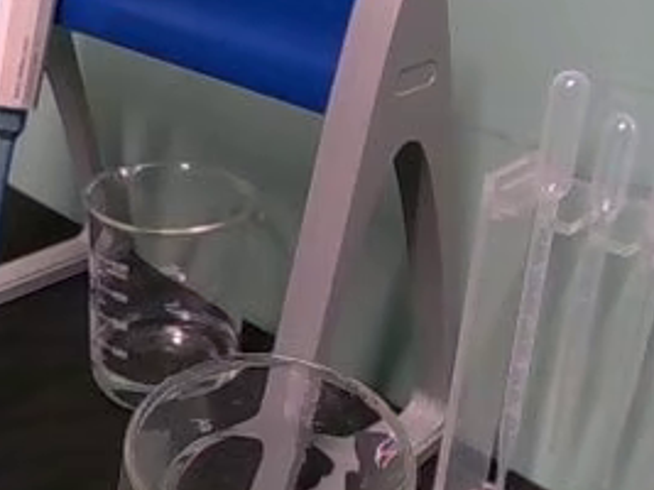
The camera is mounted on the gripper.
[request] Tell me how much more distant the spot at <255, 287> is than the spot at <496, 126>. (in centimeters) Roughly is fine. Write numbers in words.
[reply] fifteen centimetres
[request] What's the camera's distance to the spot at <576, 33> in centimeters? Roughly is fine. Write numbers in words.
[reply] forty-three centimetres
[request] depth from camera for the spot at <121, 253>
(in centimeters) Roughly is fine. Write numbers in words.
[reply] forty-nine centimetres
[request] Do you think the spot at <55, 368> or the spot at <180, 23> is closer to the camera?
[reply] the spot at <180, 23>
